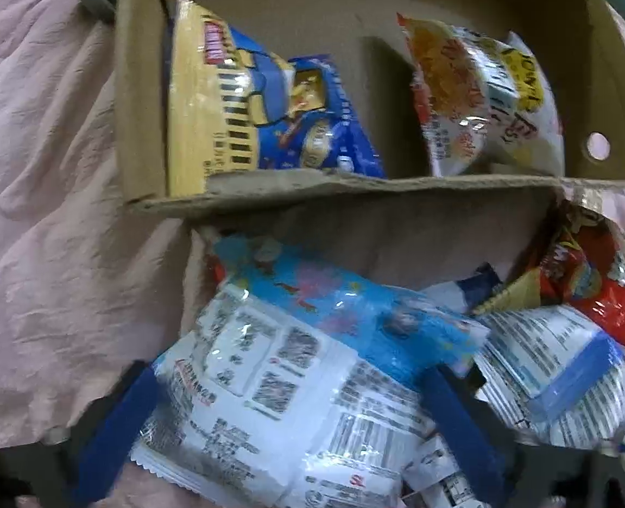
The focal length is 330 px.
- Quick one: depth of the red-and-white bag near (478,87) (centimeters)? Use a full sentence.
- The red-and-white bag near (478,87) is at a depth of 13.3 centimeters.
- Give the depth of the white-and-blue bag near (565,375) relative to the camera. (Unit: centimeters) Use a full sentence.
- Along the camera's viewing axis, the white-and-blue bag near (565,375) is 10.2 centimeters out.
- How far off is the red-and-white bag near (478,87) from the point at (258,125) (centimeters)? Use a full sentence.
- The straight-line distance between the point at (258,125) and the red-and-white bag near (478,87) is 11.1 centimeters.
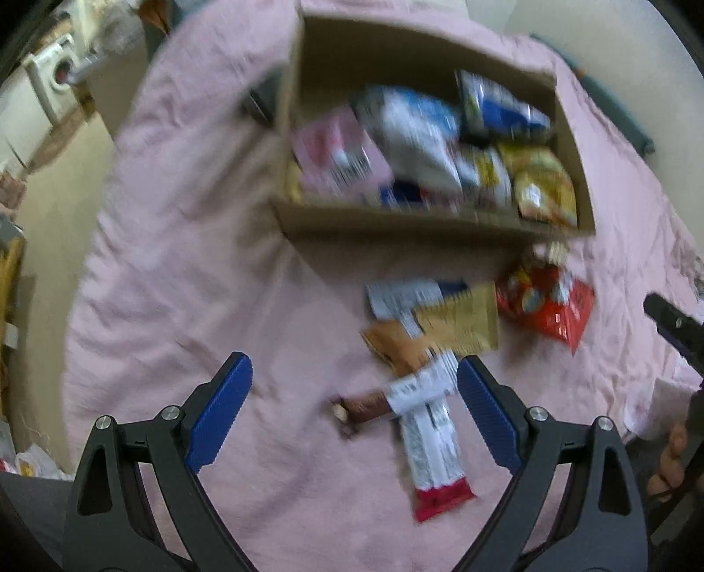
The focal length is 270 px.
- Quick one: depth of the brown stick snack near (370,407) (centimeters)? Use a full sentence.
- The brown stick snack near (370,407) is at a depth of 15.4 centimeters.
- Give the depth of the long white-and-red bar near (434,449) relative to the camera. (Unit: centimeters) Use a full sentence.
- Along the camera's viewing axis, the long white-and-red bar near (434,449) is 14.5 centimeters out.
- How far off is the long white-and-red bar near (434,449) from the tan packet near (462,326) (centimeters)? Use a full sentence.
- The straight-line distance between the tan packet near (462,326) and the long white-and-red bar near (434,449) is 9.3 centimeters.
